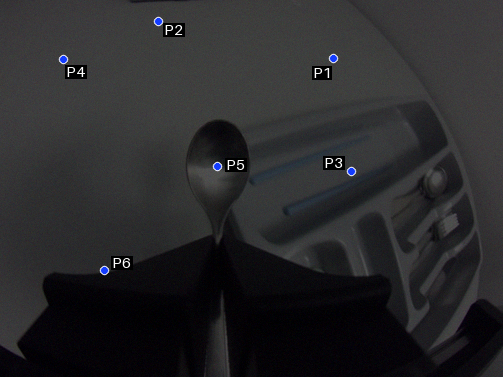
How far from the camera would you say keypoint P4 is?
169 mm.
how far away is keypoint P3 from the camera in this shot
246 mm.
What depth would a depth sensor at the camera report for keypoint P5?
101 mm.
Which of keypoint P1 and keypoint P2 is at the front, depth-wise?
Keypoint P2.
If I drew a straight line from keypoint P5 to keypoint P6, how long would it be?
118 mm.
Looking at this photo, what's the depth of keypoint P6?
142 mm.
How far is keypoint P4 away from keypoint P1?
356 mm.
